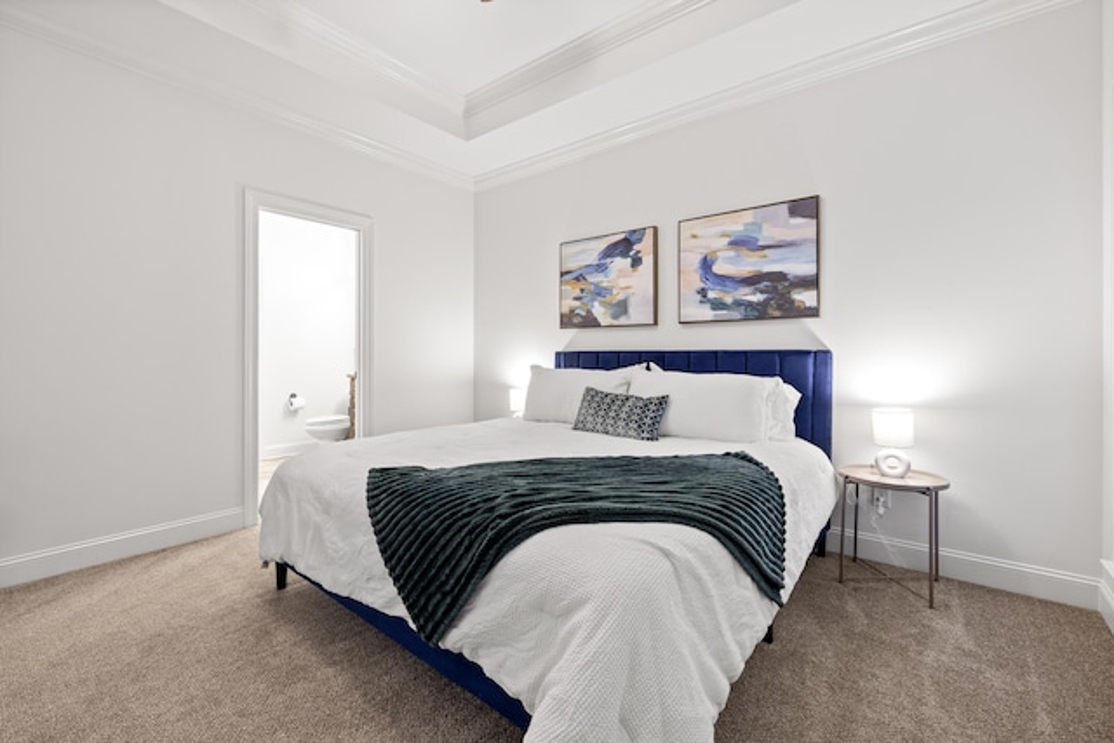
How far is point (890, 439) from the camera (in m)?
2.453
